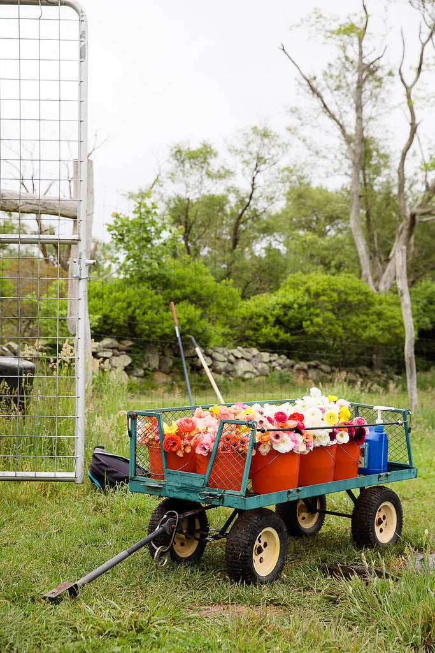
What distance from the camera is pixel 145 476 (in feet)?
11.0

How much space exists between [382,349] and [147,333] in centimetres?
748

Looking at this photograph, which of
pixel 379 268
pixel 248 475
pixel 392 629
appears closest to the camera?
pixel 392 629

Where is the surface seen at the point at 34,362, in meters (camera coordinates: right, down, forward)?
(-2.16, 0.42, 7.00)

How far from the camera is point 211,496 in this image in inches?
115

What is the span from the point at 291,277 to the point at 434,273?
8228 mm

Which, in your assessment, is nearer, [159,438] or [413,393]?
[159,438]

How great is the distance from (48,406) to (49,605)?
8.80 feet

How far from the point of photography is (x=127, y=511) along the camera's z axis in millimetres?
4125

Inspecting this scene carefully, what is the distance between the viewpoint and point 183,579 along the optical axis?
3.03 metres

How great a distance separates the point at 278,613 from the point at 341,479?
1004mm

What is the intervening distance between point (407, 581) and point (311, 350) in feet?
37.2

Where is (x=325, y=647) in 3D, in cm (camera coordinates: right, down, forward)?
(43, 127, 234)

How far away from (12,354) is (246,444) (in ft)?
16.3

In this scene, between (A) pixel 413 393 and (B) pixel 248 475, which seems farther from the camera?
(A) pixel 413 393

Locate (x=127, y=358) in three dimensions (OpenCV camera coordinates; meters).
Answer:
(-1.49, 0.54, 9.87)

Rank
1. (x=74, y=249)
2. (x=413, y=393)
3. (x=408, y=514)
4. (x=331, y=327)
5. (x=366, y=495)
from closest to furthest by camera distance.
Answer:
(x=366, y=495) < (x=408, y=514) < (x=74, y=249) < (x=413, y=393) < (x=331, y=327)

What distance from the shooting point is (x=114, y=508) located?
4.16 metres

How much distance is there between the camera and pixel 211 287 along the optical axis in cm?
1131

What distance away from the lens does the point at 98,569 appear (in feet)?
8.77

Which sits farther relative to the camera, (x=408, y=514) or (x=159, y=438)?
(x=408, y=514)

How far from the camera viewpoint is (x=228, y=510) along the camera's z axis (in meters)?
4.44

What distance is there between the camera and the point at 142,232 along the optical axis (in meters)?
10.6
